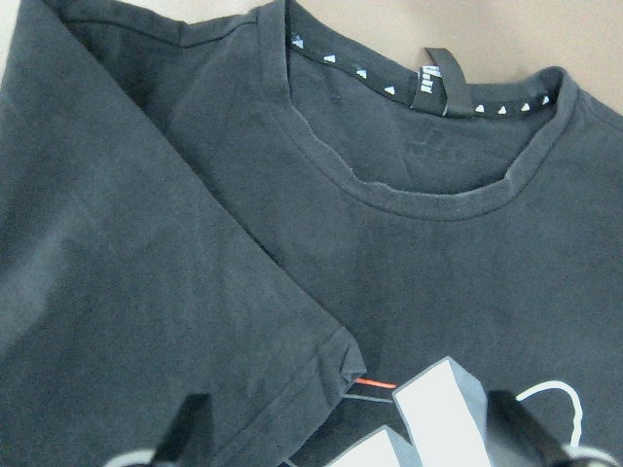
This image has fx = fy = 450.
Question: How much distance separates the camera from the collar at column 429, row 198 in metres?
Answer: I'd say 0.279 m.

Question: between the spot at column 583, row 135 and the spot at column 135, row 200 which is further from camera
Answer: The spot at column 583, row 135, by depth.

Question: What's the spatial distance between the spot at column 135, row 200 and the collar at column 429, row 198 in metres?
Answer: Approximately 0.169 m.

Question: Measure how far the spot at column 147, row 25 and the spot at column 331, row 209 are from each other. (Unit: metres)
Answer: Roughly 0.159 m in a straight line.

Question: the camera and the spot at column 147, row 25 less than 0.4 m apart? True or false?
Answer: true

